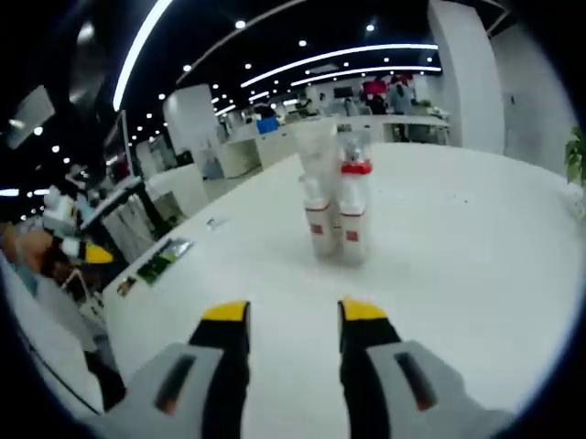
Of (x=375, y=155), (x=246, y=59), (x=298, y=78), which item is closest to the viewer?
(x=375, y=155)

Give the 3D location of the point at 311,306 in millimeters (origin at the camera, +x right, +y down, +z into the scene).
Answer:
(21, 106, 209)

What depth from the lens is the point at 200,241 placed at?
0.397 meters

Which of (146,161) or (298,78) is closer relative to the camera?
(146,161)

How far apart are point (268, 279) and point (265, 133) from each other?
286.1cm

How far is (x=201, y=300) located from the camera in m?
0.247

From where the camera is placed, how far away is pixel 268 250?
1.054 feet

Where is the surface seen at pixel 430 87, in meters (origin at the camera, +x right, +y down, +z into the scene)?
(3.776, -3.618, 3.330)

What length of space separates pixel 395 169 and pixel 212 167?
4086mm

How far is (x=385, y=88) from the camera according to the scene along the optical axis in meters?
3.445

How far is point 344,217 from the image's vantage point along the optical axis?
0.717 ft

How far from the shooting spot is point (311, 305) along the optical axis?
0.210 meters

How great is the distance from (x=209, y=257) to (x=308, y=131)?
11.17 inches

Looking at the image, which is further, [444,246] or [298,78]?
[298,78]

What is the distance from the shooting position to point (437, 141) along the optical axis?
232.5cm

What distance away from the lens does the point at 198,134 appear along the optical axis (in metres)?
3.829

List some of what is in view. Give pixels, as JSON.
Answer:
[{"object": "upright bottles", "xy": [334, 210]}]

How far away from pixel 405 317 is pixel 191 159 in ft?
15.855
